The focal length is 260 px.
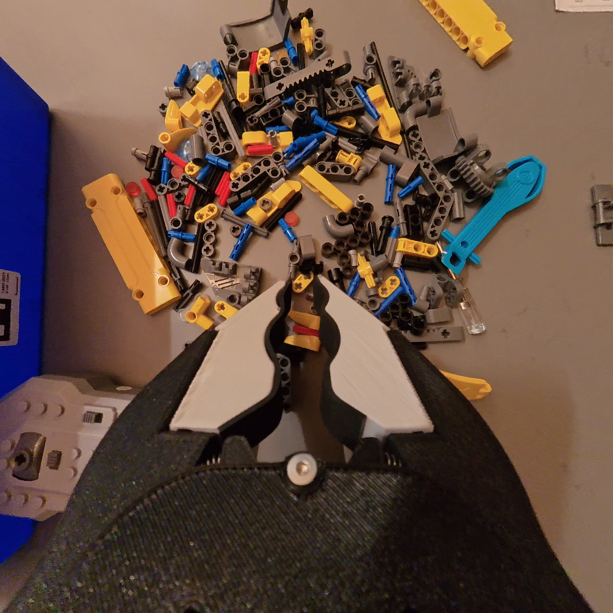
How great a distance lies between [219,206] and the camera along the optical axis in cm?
16.4

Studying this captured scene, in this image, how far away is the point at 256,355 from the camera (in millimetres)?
84

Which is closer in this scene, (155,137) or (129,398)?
(129,398)

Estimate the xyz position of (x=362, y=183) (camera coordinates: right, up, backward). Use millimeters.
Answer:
(36, 79, -165)

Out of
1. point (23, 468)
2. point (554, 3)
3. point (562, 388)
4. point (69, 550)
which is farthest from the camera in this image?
point (554, 3)

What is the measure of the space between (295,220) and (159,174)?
3.60 inches

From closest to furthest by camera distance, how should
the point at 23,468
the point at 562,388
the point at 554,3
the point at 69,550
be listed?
the point at 69,550 → the point at 23,468 → the point at 562,388 → the point at 554,3

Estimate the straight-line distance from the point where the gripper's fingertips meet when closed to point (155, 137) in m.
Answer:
0.14

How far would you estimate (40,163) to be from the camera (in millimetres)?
159

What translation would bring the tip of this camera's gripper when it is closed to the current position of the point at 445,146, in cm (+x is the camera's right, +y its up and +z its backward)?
(8.8, 8.7, -1.0)

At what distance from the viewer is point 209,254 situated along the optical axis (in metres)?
0.16

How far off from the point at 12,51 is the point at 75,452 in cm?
26.3

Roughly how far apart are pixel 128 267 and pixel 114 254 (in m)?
0.01

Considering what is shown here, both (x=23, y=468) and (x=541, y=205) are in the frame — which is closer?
(x=23, y=468)

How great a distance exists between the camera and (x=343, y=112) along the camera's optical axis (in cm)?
16.0

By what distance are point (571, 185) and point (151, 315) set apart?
0.907 feet

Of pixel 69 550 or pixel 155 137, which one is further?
pixel 155 137

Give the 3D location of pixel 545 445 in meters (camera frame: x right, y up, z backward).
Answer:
(0.138, -0.080, -0.149)

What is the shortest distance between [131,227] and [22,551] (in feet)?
0.64

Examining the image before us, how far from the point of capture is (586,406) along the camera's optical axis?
0.15 m

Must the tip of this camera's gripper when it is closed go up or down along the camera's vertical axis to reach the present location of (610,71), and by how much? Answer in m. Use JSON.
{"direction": "up", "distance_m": 0.141}

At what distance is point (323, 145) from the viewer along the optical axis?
0.16 meters

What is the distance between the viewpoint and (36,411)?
11.9 centimetres

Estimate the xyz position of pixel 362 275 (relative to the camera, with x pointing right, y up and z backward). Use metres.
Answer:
(0.033, 0.019, -0.151)

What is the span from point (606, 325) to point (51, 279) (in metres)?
0.34

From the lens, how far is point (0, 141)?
13.7cm

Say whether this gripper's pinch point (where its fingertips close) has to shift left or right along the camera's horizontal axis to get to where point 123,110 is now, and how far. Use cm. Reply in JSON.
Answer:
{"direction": "left", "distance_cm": 12.1}
